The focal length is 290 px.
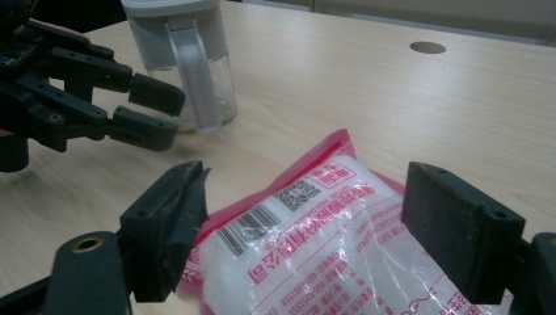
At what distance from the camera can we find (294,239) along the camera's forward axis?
138mm

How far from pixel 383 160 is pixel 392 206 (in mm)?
98

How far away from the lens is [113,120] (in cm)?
18.2

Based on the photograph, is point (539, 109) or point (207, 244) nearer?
point (207, 244)

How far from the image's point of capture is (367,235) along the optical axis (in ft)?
0.439

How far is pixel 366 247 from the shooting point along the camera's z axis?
131mm

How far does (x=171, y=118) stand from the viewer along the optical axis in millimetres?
270

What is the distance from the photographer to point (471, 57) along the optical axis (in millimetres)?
386

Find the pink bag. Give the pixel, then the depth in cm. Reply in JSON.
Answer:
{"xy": [315, 250], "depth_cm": 13.3}

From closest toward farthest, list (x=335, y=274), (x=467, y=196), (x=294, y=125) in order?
(x=467, y=196)
(x=335, y=274)
(x=294, y=125)

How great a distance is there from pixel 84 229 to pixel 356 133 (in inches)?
9.13

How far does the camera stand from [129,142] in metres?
0.197

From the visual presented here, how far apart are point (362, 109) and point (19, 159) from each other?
30.7cm

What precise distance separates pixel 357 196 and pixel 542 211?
0.475ft

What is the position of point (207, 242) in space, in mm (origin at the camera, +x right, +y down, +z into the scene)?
(-37, 45, 151)

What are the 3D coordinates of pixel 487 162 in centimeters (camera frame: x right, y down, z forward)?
(17.2, 0.4, 23.3)

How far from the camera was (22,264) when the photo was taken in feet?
0.593

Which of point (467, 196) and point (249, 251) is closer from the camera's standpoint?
point (467, 196)
